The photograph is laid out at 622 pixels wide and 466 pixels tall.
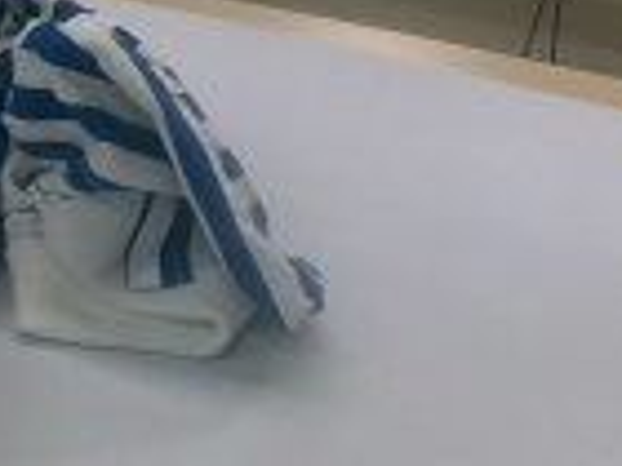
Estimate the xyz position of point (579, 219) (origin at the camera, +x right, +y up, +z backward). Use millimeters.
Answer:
(94, 5, -342)

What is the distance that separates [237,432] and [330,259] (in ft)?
0.285

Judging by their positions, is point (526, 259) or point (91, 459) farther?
point (526, 259)

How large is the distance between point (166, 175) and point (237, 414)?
0.069 metres

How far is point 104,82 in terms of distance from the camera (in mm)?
252

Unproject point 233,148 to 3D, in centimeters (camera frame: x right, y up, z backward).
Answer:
(-3.1, 3.4, -38.4)

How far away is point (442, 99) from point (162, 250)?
20.3cm

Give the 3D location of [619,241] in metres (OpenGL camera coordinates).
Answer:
(0.103, -0.003, -0.328)

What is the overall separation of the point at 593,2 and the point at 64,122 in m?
1.357

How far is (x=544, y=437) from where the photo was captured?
24.3cm

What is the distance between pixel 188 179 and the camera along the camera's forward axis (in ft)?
0.808

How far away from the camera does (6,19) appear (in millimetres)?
283

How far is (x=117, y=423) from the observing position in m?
0.240

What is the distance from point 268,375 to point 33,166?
90 mm

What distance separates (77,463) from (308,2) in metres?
1.534

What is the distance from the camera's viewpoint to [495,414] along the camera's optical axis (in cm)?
24.9

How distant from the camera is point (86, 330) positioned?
267mm

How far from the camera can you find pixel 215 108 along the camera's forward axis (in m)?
0.421

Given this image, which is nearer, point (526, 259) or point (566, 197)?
point (526, 259)

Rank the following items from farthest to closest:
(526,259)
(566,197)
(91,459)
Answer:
(566,197) → (526,259) → (91,459)

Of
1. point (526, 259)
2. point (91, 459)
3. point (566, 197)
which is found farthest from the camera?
point (566, 197)

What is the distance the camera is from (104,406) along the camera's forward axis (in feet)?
0.807
